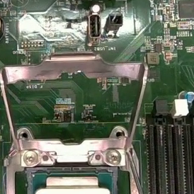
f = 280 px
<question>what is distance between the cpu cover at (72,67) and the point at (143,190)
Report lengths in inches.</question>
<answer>3.5in</answer>
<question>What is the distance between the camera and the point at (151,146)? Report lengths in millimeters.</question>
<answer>167mm</answer>
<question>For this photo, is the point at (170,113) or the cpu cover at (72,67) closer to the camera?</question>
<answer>the cpu cover at (72,67)</answer>
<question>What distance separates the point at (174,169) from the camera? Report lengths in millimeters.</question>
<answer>166mm</answer>
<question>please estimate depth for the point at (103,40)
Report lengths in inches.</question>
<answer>6.7in</answer>
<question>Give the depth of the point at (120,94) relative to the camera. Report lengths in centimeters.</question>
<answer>16.9cm</answer>
